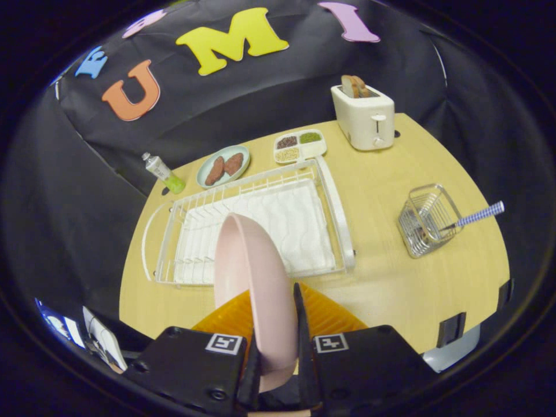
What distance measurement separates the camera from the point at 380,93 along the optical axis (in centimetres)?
33.3

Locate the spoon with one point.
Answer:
(475, 215)

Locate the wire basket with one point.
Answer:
(426, 223)

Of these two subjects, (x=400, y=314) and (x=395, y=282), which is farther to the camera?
(x=395, y=282)

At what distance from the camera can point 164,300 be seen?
36.5 centimetres

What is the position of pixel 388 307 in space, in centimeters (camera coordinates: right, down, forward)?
(17.8, 18.2, 21.7)

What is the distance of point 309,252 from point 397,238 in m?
0.171

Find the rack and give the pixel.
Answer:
[336,214]

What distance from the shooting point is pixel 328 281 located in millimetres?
289

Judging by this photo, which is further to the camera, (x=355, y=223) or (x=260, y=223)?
(x=260, y=223)

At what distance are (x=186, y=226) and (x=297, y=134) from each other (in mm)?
514

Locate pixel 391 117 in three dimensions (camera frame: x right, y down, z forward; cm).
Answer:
(27.2, -25.6, 33.7)

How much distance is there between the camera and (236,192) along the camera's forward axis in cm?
52.3

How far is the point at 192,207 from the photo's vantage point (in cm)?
54.3

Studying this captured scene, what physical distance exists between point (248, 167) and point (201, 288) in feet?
1.439

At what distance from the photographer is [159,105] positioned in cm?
54.7

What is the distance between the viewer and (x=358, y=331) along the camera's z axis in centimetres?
6.4

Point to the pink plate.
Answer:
(252, 277)

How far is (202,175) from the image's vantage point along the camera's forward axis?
0.645m

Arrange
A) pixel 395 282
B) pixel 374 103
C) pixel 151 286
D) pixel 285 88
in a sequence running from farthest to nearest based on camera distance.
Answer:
pixel 285 88 > pixel 151 286 > pixel 374 103 > pixel 395 282

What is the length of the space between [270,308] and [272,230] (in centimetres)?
30.6
